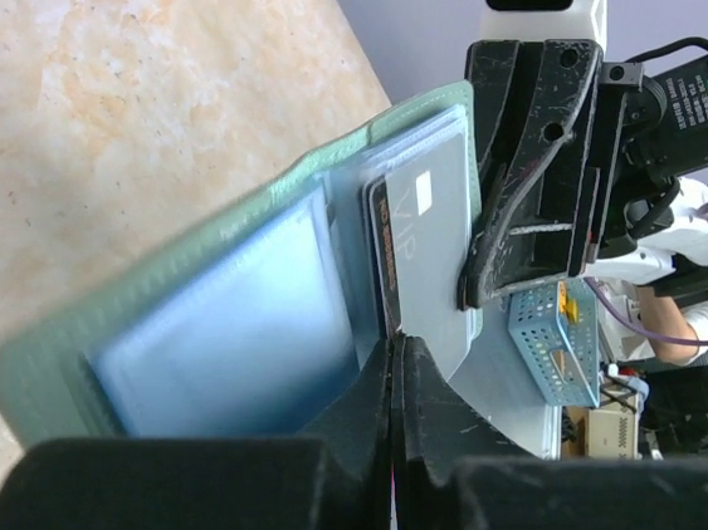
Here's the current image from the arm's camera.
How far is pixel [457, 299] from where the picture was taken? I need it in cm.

In this image, the depth of pixel [457, 299] is roughly 18.5 cm.

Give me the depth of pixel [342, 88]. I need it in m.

From the lens, pixel [342, 88] is about 0.599 m away.

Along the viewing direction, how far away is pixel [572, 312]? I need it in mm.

Pixel [572, 312] appears at a camera distance of 993 mm.

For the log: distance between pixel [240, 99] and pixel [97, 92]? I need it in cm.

In the real scene, pixel [240, 99] and pixel [97, 92] are separated by 12.8 cm, point to point.

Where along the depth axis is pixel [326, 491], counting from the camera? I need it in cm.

Pixel [326, 491] has a depth from the camera of 3.6 cm.

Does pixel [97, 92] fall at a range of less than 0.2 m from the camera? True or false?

false

